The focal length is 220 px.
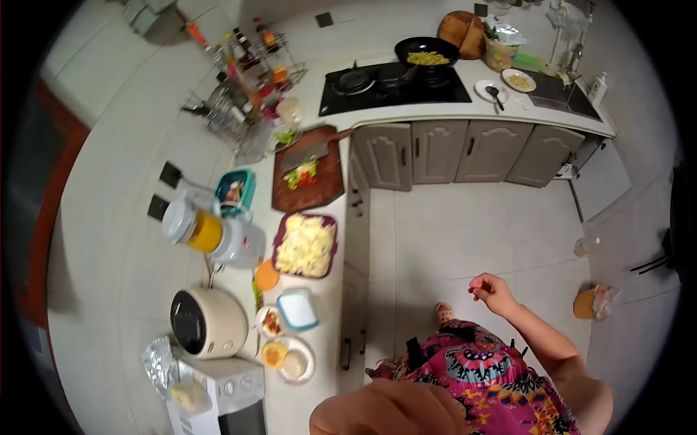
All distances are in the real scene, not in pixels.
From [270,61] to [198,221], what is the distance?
44.69 inches

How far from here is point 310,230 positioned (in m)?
0.70

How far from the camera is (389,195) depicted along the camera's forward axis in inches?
59.75

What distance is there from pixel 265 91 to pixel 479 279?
1.17 meters

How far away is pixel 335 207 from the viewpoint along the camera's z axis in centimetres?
76.7

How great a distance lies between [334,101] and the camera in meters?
1.02

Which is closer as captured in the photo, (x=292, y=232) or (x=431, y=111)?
(x=292, y=232)

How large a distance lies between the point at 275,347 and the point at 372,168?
103.8 centimetres

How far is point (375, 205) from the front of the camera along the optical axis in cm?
151.4

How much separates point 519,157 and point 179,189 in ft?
6.06

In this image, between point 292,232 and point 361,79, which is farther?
point 361,79

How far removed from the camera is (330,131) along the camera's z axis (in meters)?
0.93

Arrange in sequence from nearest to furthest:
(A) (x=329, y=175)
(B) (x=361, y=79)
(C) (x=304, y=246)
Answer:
(C) (x=304, y=246), (A) (x=329, y=175), (B) (x=361, y=79)

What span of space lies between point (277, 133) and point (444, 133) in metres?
0.83

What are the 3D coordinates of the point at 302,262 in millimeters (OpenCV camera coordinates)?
(-139, 138, 674)

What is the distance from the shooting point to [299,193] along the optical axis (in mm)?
812

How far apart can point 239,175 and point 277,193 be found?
272 millimetres

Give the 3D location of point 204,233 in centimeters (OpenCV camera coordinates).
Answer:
(-43.1, 5.0, 57.6)

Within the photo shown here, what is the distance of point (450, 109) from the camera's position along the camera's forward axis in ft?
2.73

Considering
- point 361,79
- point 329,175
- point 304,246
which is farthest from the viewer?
point 361,79

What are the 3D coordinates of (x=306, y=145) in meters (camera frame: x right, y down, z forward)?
(-0.174, -0.306, 0.906)

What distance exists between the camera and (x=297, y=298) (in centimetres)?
60.3
